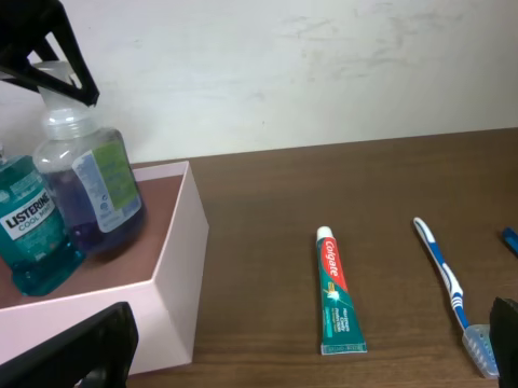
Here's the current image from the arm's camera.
Query: how far left-right is the teal mouthwash bottle seen at (x=8, y=203) relative to the hand
I need it in m.
Result: Left by 0.273 m
Query: Let me know if the toothbrush seen at (x=480, y=335) or the toothpaste tube is nearer to the fingertips.
Result: The toothbrush
Query: Where along the depth axis is the teal mouthwash bottle seen at (x=8, y=203), counting from the camera (m)?
Result: Roughly 0.319 m
